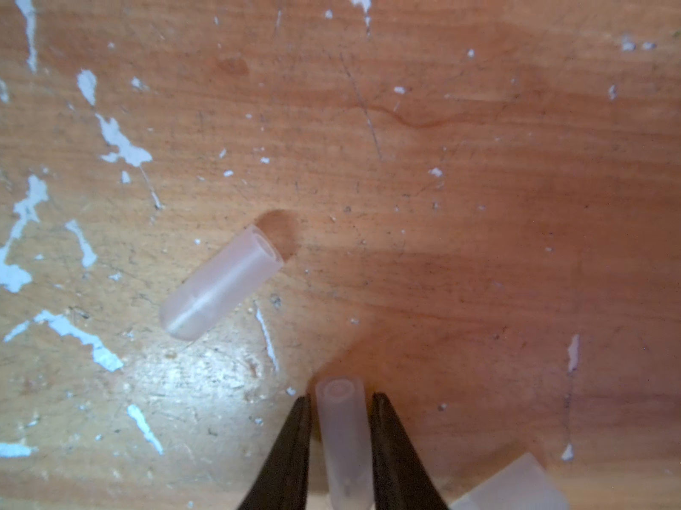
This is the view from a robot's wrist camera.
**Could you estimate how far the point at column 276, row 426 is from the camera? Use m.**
0.100 meters

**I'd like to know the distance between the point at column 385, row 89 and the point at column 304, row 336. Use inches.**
3.2 inches

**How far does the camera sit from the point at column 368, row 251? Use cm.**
9.5 centimeters

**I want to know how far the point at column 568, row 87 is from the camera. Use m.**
0.090 meters

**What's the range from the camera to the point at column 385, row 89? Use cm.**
9.0 centimeters

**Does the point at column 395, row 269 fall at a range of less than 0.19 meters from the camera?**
Yes

